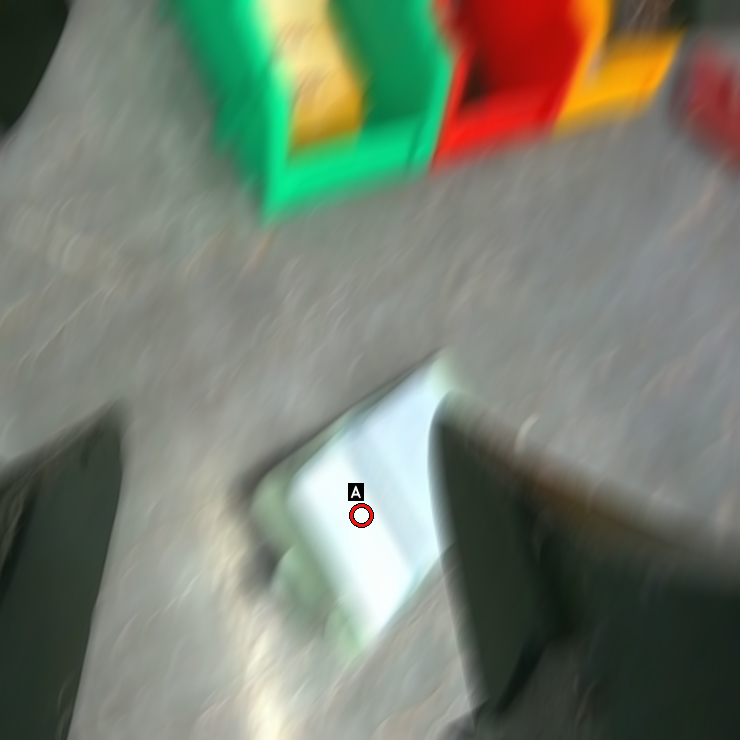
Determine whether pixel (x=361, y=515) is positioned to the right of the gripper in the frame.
yes

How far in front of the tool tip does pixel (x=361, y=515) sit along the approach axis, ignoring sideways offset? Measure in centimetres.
7.8 centimeters

